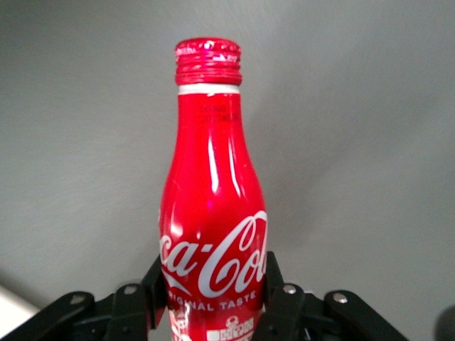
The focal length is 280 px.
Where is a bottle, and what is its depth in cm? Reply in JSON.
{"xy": [212, 209], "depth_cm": 10.4}
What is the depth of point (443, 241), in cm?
29.2
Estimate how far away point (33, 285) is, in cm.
25.8
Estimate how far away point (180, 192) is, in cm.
10.7
